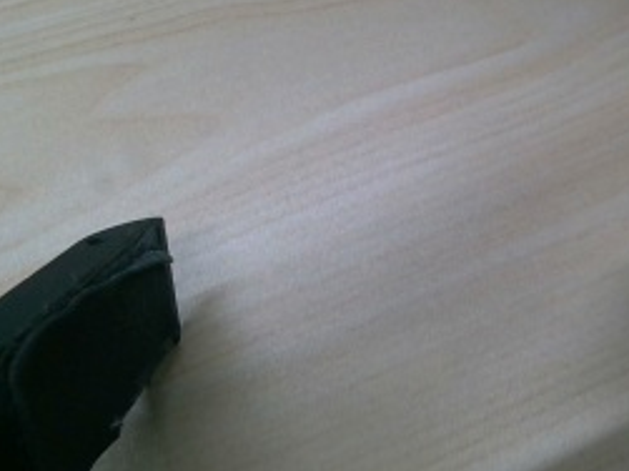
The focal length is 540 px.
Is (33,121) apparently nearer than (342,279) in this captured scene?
No

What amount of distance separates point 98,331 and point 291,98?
0.068 metres

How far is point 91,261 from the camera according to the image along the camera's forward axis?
0.074 meters

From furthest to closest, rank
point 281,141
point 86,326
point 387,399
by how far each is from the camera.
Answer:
point 281,141, point 387,399, point 86,326

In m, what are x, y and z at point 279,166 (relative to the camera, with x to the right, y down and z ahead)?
(-0.007, -0.014, 0.113)

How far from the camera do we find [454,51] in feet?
0.395

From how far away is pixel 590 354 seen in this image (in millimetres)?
89

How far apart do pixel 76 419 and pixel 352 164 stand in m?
0.067

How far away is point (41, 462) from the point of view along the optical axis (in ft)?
0.200

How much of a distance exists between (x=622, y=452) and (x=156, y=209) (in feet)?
0.309

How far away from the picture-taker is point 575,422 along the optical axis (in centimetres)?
8.5

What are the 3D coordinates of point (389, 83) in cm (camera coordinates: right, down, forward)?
(1.7, -3.4, 11.9)

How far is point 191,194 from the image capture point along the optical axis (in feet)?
0.368

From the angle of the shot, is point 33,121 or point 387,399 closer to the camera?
point 387,399

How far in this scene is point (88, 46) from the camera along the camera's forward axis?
13.2 centimetres

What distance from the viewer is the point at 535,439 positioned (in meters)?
0.085

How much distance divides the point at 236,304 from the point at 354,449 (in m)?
0.033

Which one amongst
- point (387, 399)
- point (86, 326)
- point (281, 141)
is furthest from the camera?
point (281, 141)

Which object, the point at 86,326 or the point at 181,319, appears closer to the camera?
the point at 86,326

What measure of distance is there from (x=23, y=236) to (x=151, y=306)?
4.6 centimetres

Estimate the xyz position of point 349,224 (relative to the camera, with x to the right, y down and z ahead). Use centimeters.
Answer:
(0.7, -0.2, 10.5)

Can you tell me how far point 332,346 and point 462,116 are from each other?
0.056 metres

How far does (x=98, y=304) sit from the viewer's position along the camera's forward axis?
0.230 ft
